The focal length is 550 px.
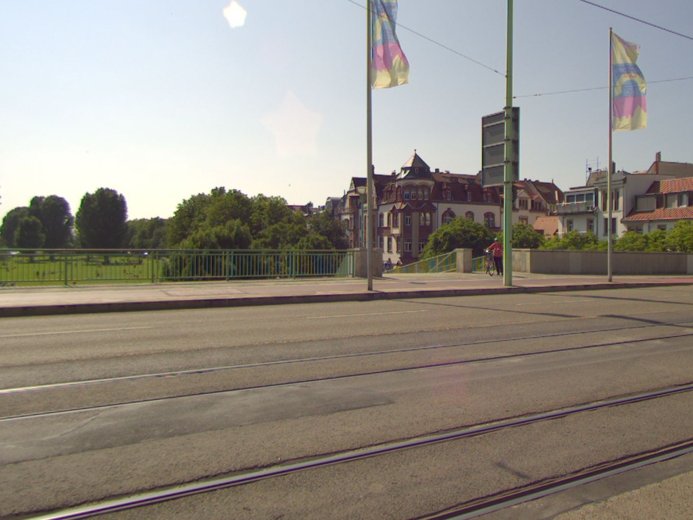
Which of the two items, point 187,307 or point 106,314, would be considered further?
point 187,307

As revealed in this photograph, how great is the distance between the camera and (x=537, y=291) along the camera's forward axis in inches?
674

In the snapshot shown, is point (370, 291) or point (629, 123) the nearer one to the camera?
point (370, 291)

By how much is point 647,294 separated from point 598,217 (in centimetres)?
4855

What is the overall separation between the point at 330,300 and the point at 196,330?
565cm

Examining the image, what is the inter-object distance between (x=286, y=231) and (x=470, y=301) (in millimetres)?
54733

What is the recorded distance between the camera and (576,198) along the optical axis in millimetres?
61535

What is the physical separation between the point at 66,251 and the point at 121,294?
194 inches

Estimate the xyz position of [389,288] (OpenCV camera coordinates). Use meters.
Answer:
(1.32, 0.83, 16.51)

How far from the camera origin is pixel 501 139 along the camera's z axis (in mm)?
19090

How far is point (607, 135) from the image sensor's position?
21514 millimetres

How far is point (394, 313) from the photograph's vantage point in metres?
11.6

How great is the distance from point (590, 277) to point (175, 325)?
54.5 ft

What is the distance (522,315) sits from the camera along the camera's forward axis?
10952mm

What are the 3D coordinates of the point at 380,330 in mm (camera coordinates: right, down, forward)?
(538, 1059, 8621)

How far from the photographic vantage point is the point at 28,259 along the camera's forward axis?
1704cm

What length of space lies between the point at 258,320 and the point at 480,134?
13428 mm

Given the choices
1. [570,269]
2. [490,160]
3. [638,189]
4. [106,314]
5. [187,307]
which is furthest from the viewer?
[638,189]

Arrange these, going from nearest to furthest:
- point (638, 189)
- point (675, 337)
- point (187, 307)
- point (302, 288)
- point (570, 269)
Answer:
point (675, 337) < point (187, 307) < point (302, 288) < point (570, 269) < point (638, 189)

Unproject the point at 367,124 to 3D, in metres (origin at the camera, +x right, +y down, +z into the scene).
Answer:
(0.67, -3.98, 16.71)

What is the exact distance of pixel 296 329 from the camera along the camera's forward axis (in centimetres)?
937

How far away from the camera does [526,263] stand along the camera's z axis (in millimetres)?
25681

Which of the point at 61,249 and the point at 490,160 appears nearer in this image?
the point at 61,249
